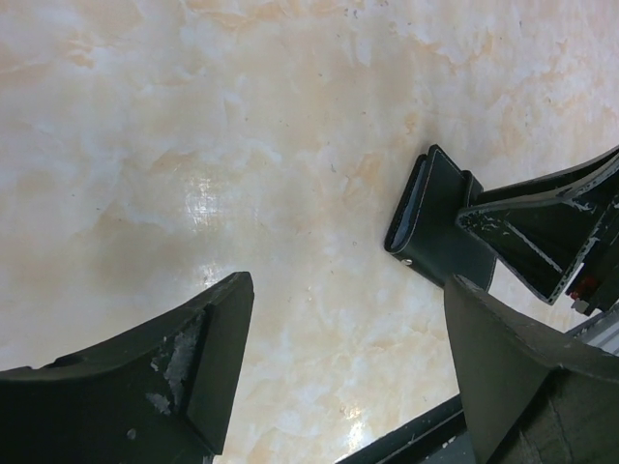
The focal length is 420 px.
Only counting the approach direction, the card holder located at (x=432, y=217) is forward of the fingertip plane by 10.0 cm.
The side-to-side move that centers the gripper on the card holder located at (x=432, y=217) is 5.6 cm right.
